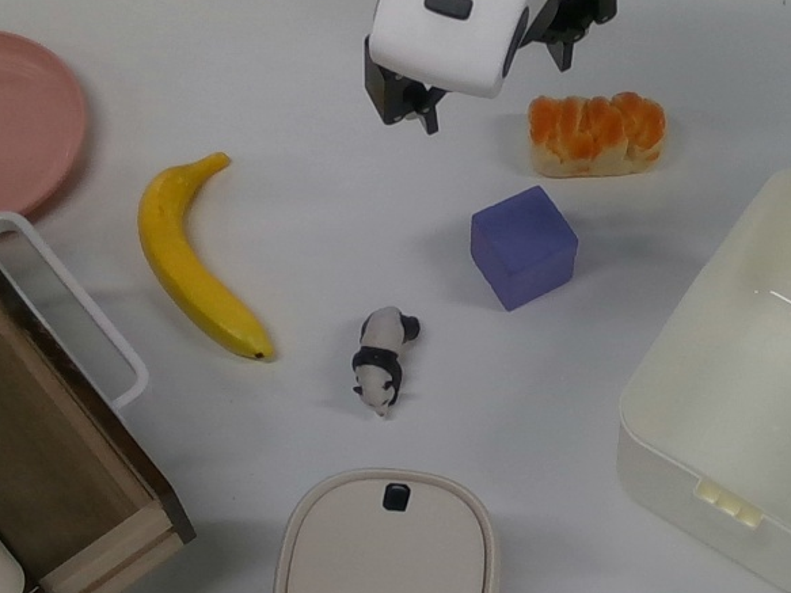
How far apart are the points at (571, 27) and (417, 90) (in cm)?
9.7
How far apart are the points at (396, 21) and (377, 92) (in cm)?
15.0
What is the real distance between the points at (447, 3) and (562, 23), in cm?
16.2
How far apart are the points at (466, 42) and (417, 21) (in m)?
0.024
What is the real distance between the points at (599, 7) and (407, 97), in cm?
12.1
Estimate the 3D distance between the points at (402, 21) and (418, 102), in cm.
15.0
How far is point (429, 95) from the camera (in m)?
0.693
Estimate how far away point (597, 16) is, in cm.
70.4
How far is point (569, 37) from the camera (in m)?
0.710
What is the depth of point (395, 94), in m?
0.669
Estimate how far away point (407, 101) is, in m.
0.698
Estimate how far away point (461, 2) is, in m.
0.543
